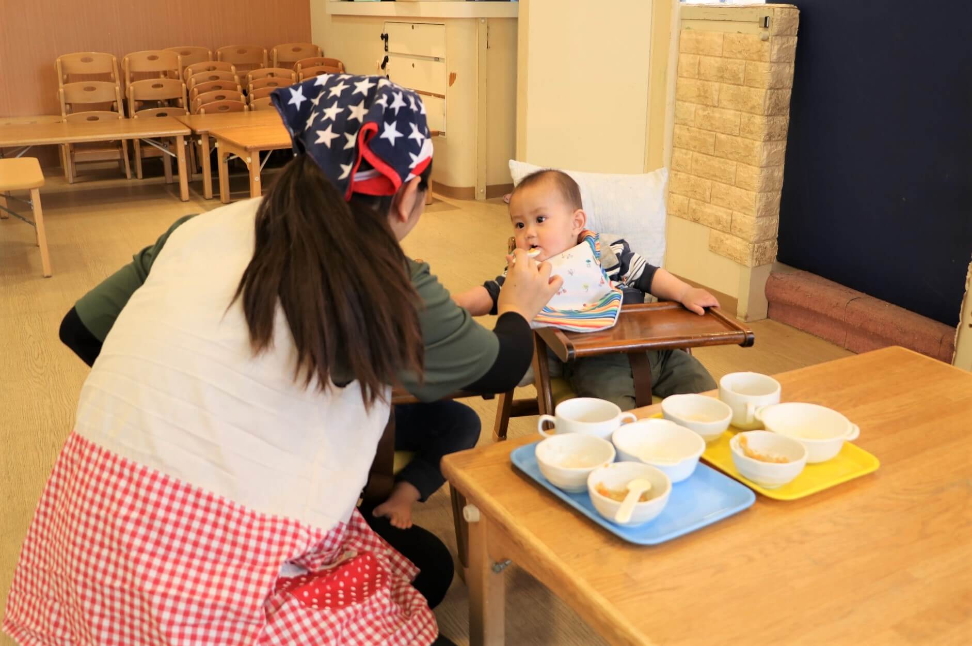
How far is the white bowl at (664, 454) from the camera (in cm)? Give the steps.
Endpoints: (616, 429), (697, 465)
Real size ≈ 14.6 cm
Size in pixels = √((697 − 616)² + (465 − 429)²) = 89 px
Focal length ≈ 860 px
Distance from the camera = focal length × real size / size in pixels = 860 × 14.6 / 89 = 141.1 cm
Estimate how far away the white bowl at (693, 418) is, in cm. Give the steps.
Endpoints: (663, 399), (723, 433)
Real size ≈ 12.1 cm
Size in pixels = √((723 − 663)² + (433 − 399)²) = 69 px
Distance from the camera = focal length × real size / size in pixels = 860 × 12.1 / 69 = 150.8 cm
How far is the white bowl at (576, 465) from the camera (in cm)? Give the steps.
Endpoints: (535, 455), (615, 455)
Real size ≈ 12.8 cm
Size in pixels = 615 − 535 = 80 px
Distance from the camera = focal length × real size / size in pixels = 860 × 12.8 / 80 = 137.6 cm
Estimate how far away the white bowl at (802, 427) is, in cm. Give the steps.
Endpoints: (766, 406), (831, 459)
Real size ≈ 14.7 cm
Size in pixels = √((831 − 766)² + (459 − 406)²) = 84 px
Distance from the camera = focal length × real size / size in pixels = 860 × 14.7 / 84 = 150.5 cm
